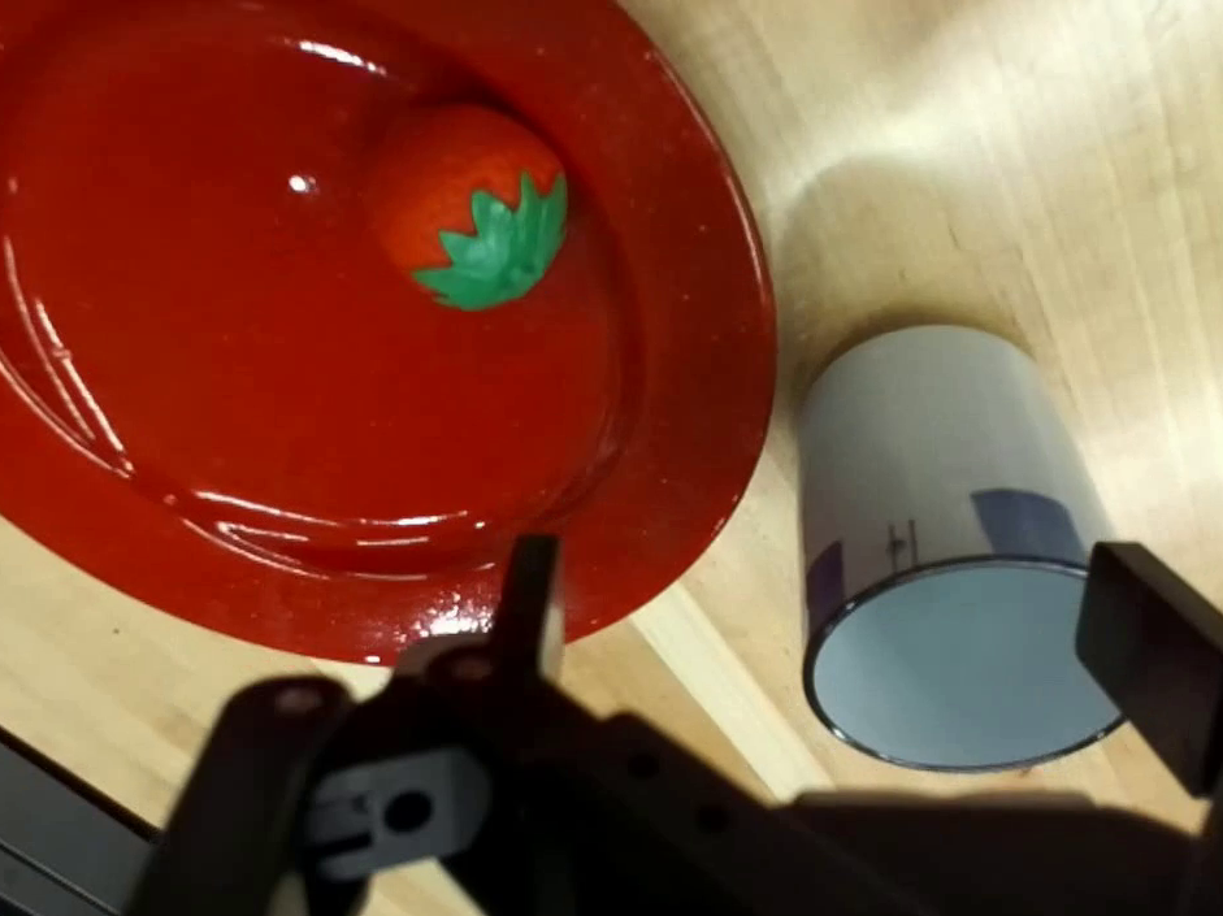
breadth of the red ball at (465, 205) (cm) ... 4
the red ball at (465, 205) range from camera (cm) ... 20
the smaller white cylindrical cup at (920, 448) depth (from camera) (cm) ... 21
